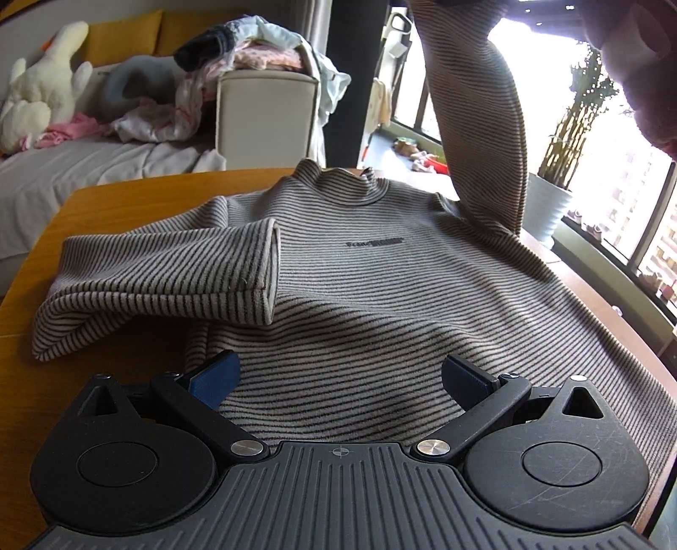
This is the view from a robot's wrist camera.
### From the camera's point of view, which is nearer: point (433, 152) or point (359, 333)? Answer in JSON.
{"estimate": "point (359, 333)"}

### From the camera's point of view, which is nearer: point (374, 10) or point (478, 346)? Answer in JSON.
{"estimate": "point (478, 346)"}

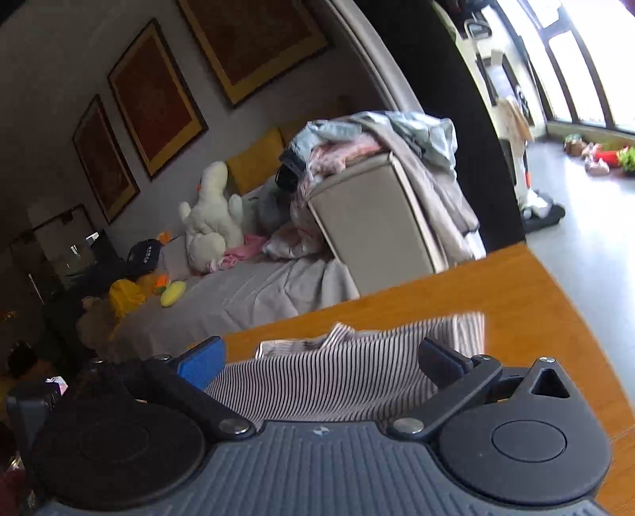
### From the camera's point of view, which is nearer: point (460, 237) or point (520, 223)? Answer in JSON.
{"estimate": "point (460, 237)"}

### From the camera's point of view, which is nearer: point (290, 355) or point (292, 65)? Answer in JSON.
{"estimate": "point (290, 355)"}

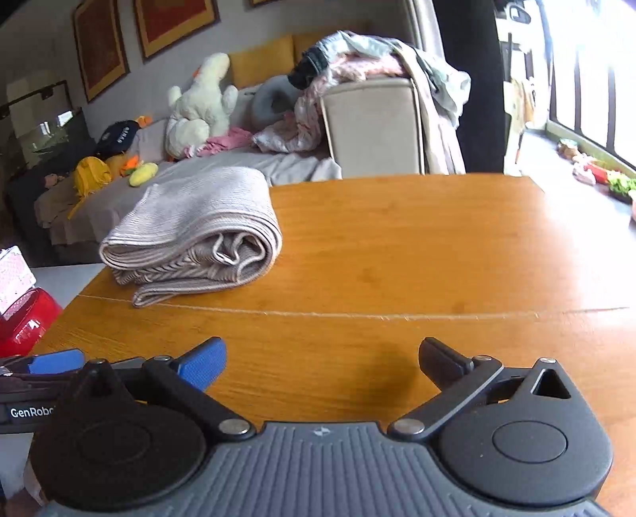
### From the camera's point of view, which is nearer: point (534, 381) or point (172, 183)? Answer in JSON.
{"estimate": "point (534, 381)"}

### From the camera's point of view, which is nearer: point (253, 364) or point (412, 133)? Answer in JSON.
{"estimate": "point (253, 364)"}

